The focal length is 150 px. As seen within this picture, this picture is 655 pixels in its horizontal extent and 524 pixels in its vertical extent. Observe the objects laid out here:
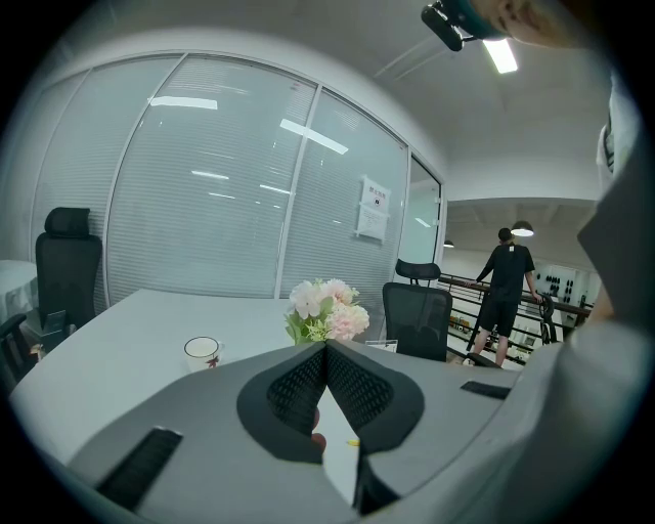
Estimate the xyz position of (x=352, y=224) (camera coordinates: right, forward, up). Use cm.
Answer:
(18.3, 115.1, 28.4)

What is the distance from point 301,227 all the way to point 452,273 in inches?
212.51

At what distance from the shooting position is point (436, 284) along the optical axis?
198.4 cm

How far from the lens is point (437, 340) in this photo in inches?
33.29

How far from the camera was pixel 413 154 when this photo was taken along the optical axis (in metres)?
1.458

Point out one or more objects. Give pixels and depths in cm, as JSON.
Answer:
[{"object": "pink flowers", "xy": [325, 306], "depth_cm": 20.6}]

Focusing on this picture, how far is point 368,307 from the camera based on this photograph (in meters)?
1.361

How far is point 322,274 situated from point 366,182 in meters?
0.824

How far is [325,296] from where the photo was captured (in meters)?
0.224

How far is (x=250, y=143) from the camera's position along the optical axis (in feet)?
2.383

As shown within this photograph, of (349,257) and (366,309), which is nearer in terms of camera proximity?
(349,257)

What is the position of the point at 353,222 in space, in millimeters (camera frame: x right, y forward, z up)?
(192, 1153, 301)

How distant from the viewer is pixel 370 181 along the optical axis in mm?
1181

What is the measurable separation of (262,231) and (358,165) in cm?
90.4

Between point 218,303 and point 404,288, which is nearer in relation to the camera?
point 218,303

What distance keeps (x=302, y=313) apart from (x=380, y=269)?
1255 mm

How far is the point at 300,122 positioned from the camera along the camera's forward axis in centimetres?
83.6

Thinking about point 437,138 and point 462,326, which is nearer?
point 437,138
